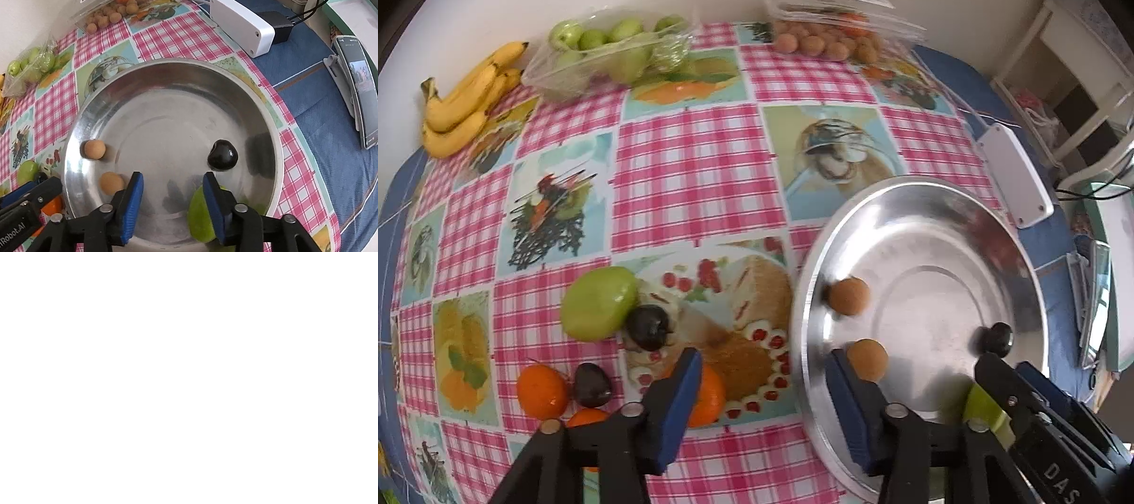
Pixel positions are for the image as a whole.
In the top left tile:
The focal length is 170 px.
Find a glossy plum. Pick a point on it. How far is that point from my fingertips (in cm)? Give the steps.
Where the fingertips would meet: at (173, 179), depth ~ 12.9 cm
Glossy plum: at (222, 155), depth ~ 15.0 cm
Ahead = object depth - fingertip depth = 15.0 - 12.9 = 2.1 cm
Right of the fingertips ~ 4.6 cm
Down from the fingertips ~ -1.6 cm
Total distance = sqrt(ahead**2 + right**2 + down**2) = sqrt(2.1**2 + 4.6**2 + (-1.6)**2) = 5.3 cm
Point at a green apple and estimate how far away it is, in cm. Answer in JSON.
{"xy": [200, 217], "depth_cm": 12.9}
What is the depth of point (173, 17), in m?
0.255
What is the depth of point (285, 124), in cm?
16.4
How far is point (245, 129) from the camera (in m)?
0.165
